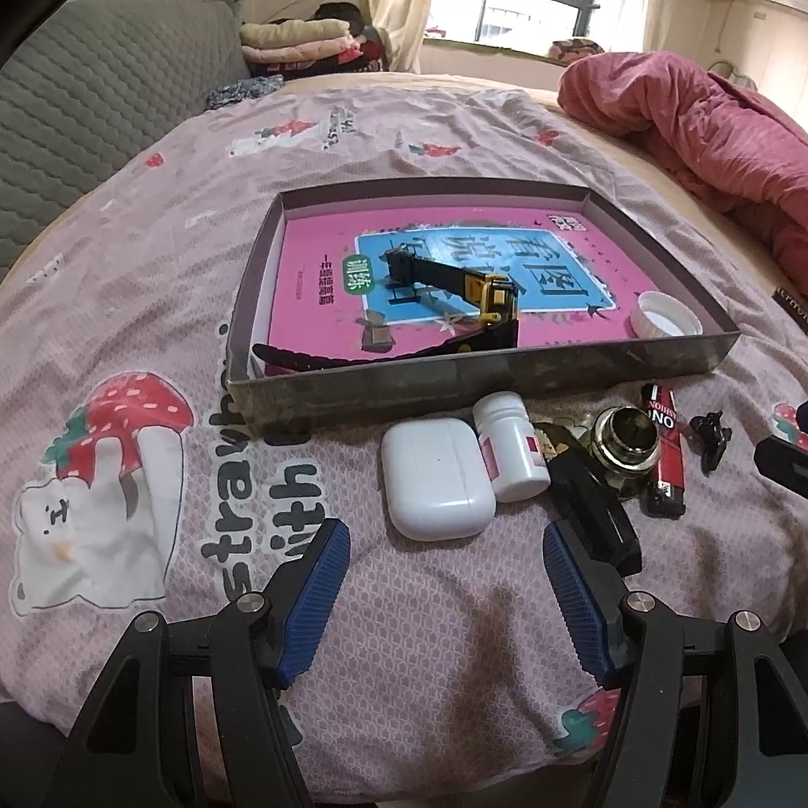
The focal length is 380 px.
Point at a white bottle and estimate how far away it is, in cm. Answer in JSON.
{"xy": [509, 444], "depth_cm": 16.5}
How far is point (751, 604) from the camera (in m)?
0.142
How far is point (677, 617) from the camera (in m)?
0.065
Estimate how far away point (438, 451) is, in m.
0.164
